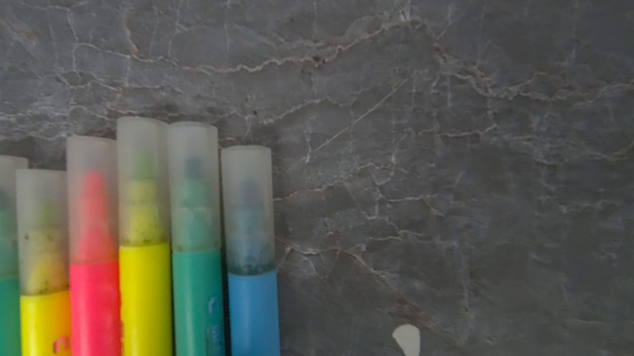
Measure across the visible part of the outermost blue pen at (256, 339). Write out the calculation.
True size: about 1.5 cm
Endpoints: (230, 341), (279, 339)
Size in pixels = sqrt((279 - 230)^2 + (341 - 339)^2) = 49 px
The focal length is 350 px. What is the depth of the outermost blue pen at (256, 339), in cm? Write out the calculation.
Distance from the camera = focal length * true size / size in pixels = 350 * 1.5 / 49 = 10.7 cm
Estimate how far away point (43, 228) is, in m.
0.104
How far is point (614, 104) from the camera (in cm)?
10.9
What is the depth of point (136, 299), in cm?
10.4
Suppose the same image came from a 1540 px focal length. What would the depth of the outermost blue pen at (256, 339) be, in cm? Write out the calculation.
Distance from the camera = focal length * true size / size in pixels = 1540 * 1.5 / 49 = 47.1 cm
